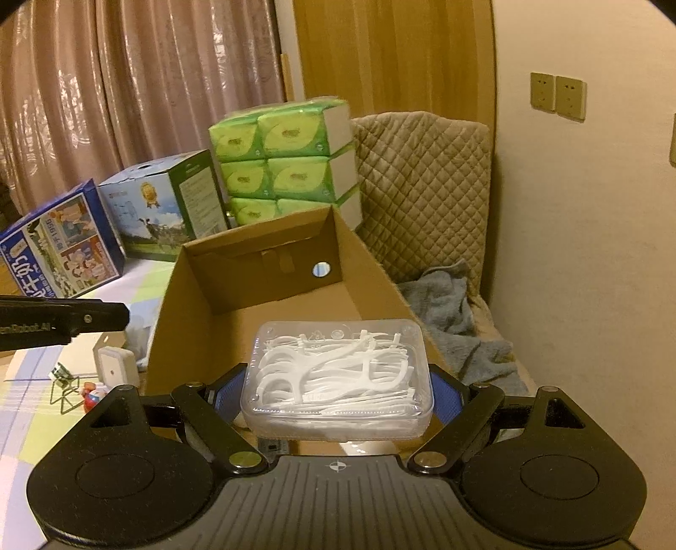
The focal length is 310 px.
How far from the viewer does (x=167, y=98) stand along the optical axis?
1.142 meters

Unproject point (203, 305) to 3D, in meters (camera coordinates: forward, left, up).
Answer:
(0.413, 0.188, -0.018)

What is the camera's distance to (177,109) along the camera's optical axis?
117.0cm

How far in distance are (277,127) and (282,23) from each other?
93.0cm

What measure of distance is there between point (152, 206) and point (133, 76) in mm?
1122

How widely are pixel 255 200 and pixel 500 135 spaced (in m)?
0.650

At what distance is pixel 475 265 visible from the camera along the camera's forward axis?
823mm

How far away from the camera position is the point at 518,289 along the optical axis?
78.9cm

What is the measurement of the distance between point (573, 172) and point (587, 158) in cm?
5.5

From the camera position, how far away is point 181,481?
46 mm

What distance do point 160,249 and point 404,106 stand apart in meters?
0.633

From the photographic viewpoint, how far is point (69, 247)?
48.5cm

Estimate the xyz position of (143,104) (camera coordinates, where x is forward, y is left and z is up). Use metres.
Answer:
(1.070, 0.909, 0.877)

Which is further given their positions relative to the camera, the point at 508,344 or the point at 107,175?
the point at 107,175

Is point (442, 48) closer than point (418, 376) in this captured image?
No

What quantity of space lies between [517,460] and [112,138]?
1.751 meters

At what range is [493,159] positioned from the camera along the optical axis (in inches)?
29.82

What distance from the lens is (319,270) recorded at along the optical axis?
0.462 meters

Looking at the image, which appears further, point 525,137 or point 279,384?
point 525,137

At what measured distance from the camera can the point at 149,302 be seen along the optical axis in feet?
1.650

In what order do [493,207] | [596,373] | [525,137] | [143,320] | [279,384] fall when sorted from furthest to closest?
[493,207] → [525,137] → [596,373] → [143,320] → [279,384]

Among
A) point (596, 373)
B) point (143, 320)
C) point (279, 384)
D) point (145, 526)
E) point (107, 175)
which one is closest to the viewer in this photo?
point (145, 526)

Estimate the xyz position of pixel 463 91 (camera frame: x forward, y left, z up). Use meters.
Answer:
(0.627, -0.311, 0.500)
